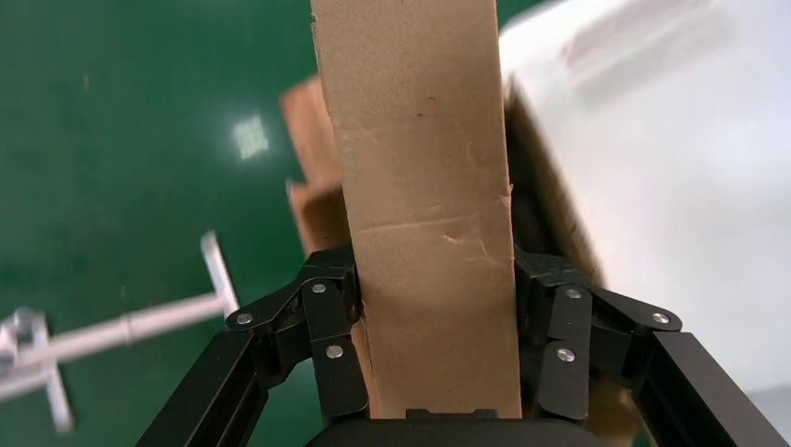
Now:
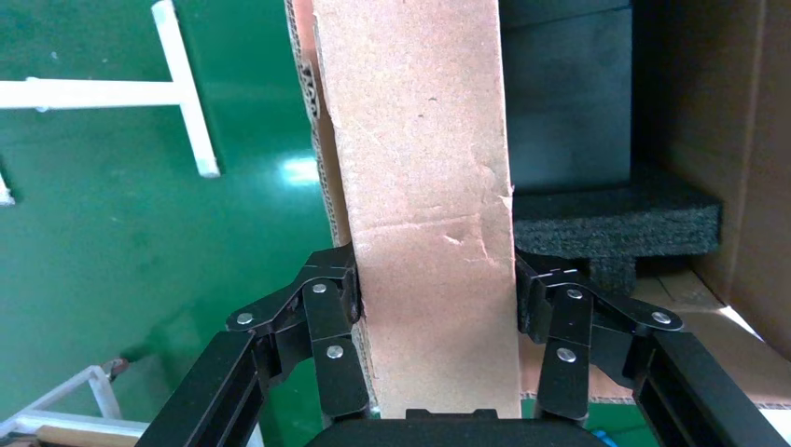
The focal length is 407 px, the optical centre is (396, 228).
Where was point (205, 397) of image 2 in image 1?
on the gripper
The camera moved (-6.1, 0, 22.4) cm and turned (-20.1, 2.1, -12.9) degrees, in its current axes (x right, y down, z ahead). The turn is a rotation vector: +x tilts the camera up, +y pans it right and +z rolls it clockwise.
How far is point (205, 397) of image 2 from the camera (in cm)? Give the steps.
Match in image 1: it moves with the camera, so can't triangulate
Depth ≈ 8.7 cm
